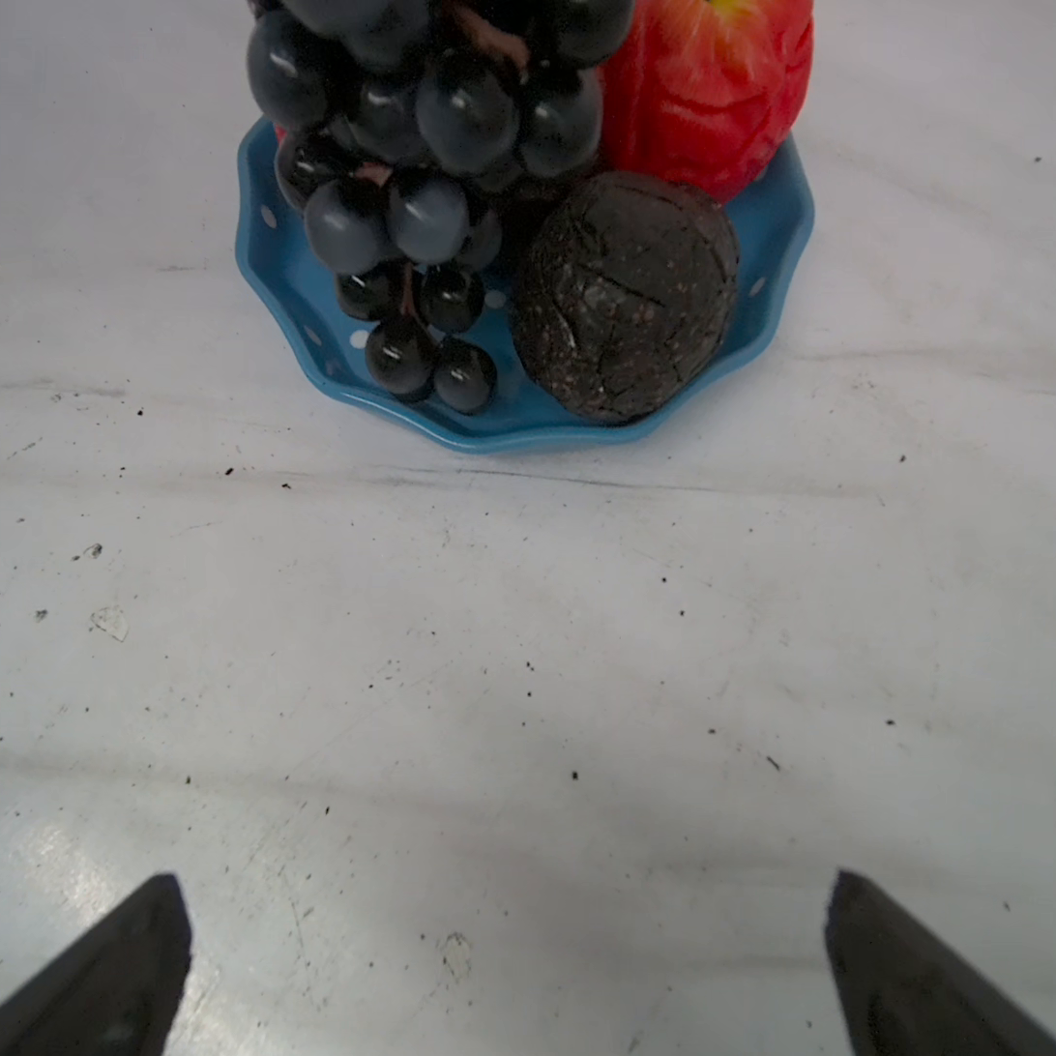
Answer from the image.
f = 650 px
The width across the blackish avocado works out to 5.8 centimeters.
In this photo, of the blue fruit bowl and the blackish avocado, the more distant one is the blue fruit bowl.
